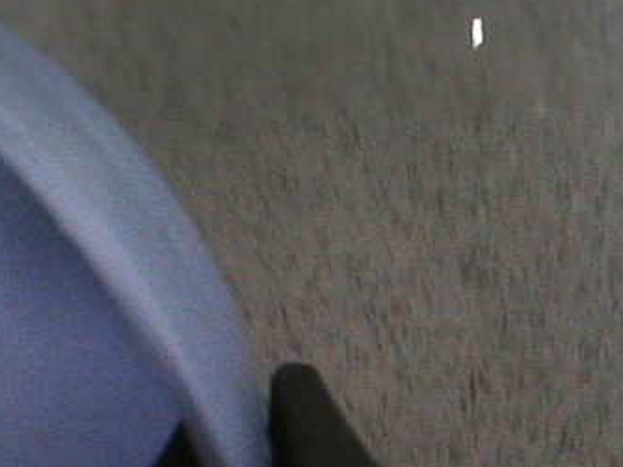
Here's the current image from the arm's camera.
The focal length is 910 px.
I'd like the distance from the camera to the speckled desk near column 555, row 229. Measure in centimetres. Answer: 32.5 cm
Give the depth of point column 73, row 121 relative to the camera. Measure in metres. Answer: 0.103 m
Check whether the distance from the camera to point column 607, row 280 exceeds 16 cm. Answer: yes
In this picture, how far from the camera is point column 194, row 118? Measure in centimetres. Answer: 32.3 cm
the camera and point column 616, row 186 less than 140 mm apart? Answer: no
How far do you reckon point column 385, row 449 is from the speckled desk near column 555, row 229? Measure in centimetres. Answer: 9.7 cm
